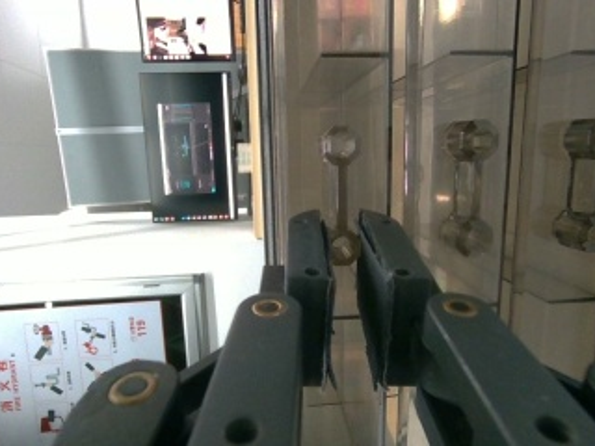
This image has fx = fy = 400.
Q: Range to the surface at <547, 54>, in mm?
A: 108mm
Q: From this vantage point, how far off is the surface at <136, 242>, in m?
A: 1.302m
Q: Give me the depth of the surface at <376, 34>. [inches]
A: 3.4in
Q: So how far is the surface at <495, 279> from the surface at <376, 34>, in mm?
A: 76mm
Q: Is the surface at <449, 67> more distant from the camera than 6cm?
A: Yes
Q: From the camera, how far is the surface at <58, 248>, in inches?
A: 49.9in
